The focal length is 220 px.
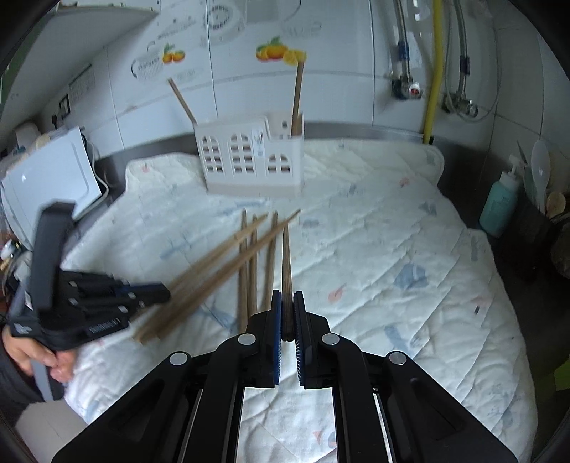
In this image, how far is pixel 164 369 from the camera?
2.23 inches

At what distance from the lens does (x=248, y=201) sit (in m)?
0.373

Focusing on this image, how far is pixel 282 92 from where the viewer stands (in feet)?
1.191

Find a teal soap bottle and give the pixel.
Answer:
(499, 203)

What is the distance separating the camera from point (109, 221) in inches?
14.53

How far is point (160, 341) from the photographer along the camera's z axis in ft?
0.589

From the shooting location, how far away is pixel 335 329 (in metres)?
0.186

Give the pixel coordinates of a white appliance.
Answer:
(50, 178)

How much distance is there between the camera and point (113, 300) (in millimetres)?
146

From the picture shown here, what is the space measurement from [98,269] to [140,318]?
158 mm

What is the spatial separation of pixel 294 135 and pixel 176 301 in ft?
0.938

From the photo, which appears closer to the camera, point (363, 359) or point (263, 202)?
point (363, 359)

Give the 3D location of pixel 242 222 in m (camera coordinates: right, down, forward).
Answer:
(-0.063, -0.030, 0.324)

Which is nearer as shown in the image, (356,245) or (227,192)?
(356,245)

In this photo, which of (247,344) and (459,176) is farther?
(459,176)

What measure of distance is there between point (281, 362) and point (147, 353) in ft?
0.443

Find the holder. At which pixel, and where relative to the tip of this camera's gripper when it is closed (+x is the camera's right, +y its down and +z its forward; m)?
(249, 160), offset (-0.058, -0.172, 0.215)

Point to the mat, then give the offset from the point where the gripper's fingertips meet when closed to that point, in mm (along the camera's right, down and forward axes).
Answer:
(392, 249), offset (138, -27, 130)

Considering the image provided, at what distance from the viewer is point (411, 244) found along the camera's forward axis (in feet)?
0.863

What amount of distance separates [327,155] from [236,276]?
29.7 centimetres

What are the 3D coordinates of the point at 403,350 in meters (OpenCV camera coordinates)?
(0.107, 0.097, 0.159)
